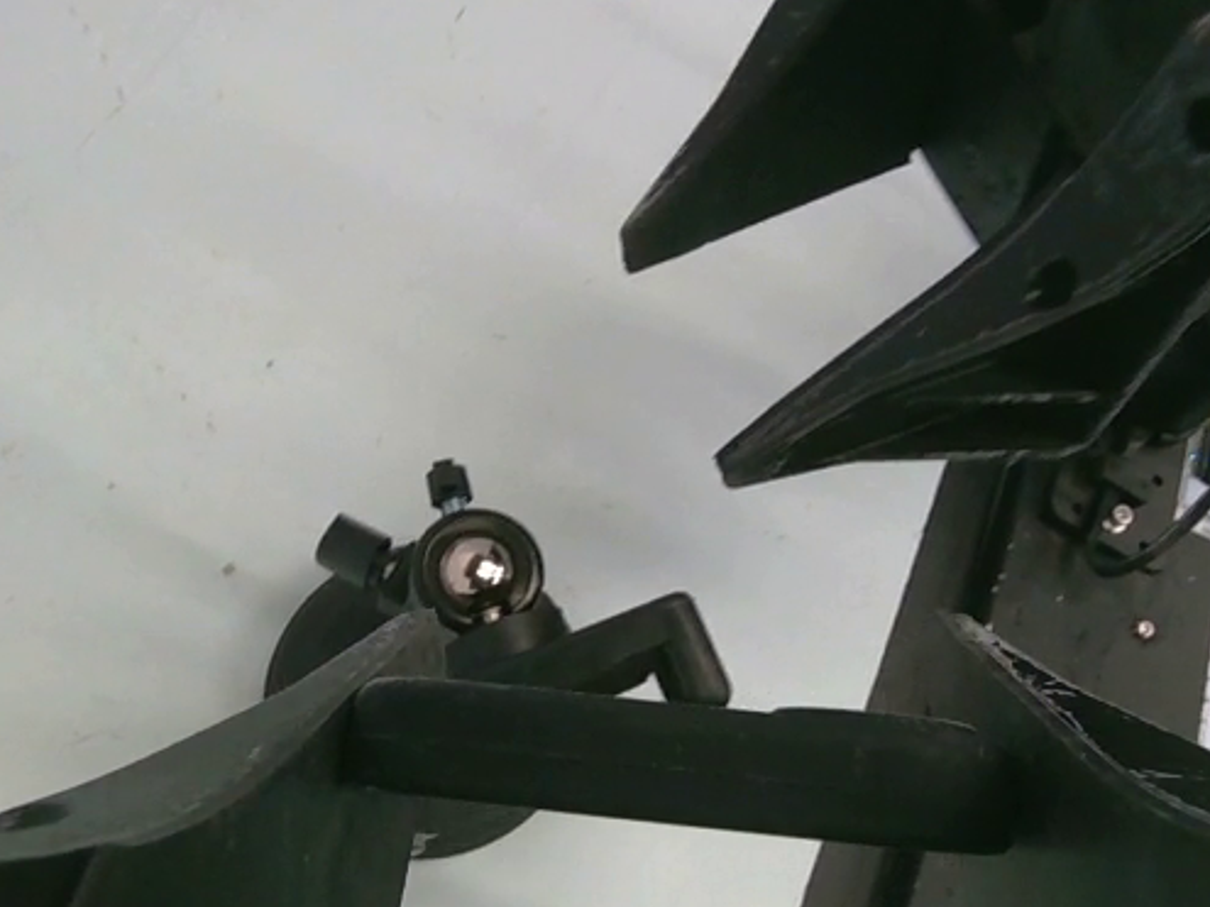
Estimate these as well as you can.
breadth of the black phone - 1.3cm.
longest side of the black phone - 7.5cm.
